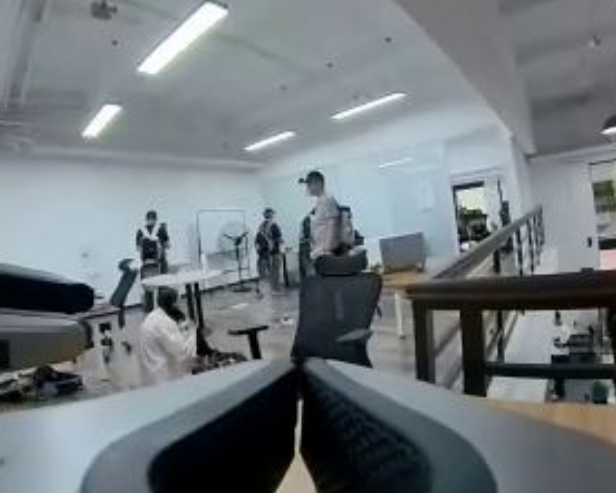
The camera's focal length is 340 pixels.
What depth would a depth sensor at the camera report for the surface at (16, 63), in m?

2.99

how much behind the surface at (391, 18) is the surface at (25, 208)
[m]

0.87

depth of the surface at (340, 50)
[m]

4.63

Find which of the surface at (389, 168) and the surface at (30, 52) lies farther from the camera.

surface at (389, 168)

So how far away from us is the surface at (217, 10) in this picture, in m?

2.13

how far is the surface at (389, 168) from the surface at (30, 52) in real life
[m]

5.60

